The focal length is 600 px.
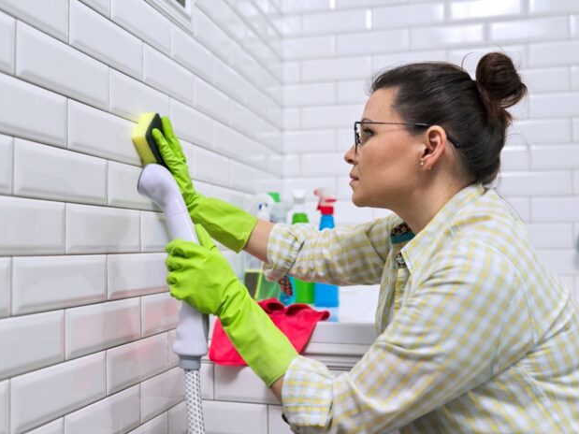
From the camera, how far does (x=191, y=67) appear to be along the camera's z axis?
51.4 inches

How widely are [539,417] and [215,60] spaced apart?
1.03 metres

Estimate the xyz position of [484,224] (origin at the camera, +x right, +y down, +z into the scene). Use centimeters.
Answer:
(30, 1, 93)

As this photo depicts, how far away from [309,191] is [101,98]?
116 centimetres

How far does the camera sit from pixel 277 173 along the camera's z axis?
6.60ft

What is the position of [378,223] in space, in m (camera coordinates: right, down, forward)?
(0.19, 0.01, 1.30)

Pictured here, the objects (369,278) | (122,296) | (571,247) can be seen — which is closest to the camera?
(122,296)

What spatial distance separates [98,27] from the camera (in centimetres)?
96

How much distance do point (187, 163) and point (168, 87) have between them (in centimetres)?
17

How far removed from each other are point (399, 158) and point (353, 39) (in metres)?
1.08

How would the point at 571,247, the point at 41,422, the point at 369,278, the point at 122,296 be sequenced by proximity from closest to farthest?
the point at 41,422 < the point at 122,296 < the point at 369,278 < the point at 571,247

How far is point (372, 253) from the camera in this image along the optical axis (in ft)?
4.21

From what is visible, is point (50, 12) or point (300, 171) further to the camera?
point (300, 171)

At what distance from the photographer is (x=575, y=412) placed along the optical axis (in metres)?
0.95

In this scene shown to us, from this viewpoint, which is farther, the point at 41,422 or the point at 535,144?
the point at 535,144

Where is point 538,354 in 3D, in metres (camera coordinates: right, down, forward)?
(0.38, 0.21, 0.93)

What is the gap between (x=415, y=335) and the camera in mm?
853

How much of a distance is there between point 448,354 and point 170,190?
1.67ft

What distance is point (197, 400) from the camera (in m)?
0.93

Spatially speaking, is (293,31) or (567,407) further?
(293,31)

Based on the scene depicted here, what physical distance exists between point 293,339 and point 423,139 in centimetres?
50

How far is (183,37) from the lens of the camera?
4.16ft

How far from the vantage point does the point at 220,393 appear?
1.28 meters
